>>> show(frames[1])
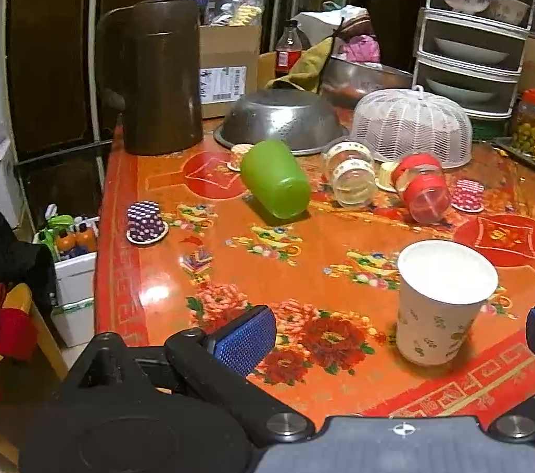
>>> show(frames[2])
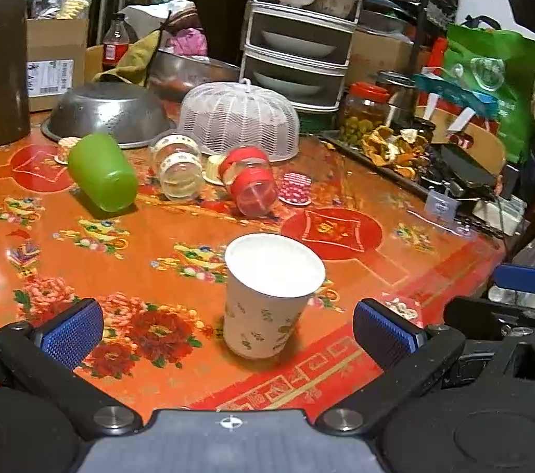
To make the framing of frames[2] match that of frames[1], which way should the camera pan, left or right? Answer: Left.
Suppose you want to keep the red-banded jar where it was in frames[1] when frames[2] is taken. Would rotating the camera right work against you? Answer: Yes.
